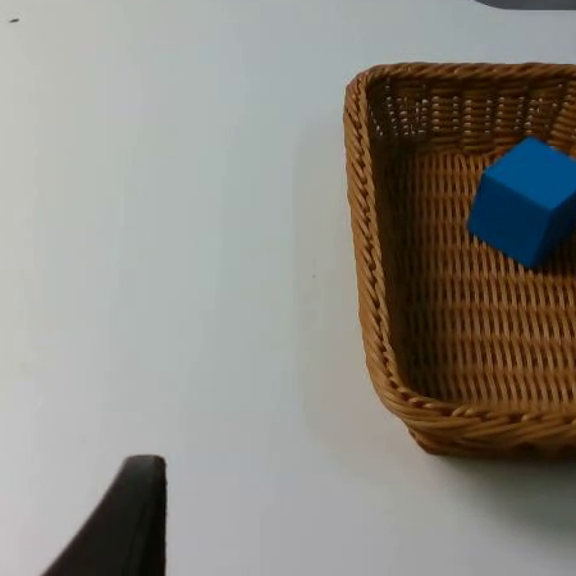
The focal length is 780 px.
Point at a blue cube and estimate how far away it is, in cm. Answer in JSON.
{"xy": [531, 201], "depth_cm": 47.1}
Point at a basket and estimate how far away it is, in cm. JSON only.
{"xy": [371, 269], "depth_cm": 44.6}
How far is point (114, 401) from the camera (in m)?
0.47
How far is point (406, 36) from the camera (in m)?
0.70
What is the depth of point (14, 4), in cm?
77.4
